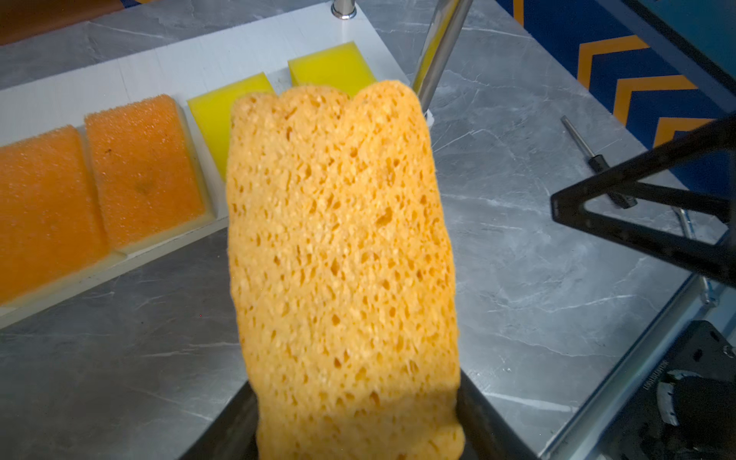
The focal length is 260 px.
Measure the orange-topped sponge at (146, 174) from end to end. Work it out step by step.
True span ≈ 11.7 cm
Edge pixels: (127, 105), (164, 239)
Span in the image = √((164 - 127)² + (239 - 105)²) = 139 px
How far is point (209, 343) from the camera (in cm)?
24.7
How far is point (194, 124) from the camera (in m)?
0.246
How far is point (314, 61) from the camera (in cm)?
24.5
